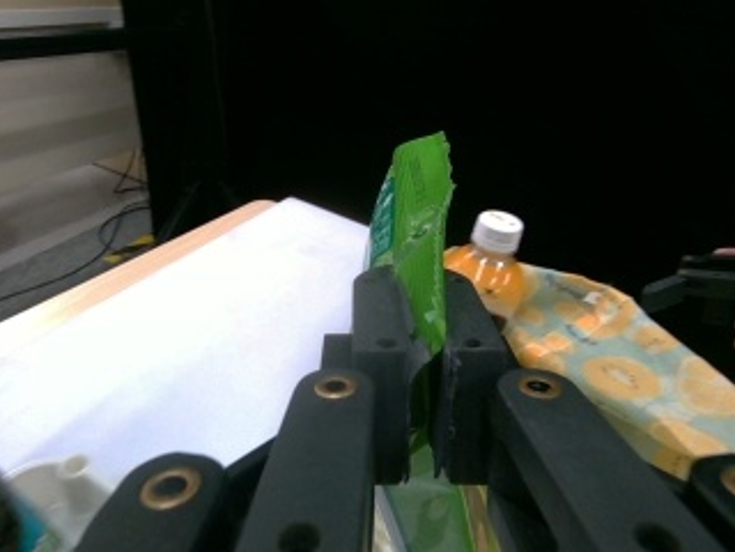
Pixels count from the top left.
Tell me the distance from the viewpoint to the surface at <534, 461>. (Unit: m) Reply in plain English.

From where the picture was taken, the surface at <534, 461> is about 0.06 m away.

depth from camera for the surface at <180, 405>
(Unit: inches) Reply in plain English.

Relative to the camera, the surface at <180, 405> sits at a depth of 15 in.

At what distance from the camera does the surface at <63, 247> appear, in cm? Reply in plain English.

The surface at <63, 247> lies at roughly 162 cm from the camera.

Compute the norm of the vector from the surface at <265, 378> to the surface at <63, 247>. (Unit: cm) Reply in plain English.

From the surface at <265, 378> to the surface at <63, 247> it is 153 cm.

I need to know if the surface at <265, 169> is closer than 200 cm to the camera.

yes

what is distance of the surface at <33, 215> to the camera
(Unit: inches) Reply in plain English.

Along the camera's viewing axis, the surface at <33, 215> is 68 in out.

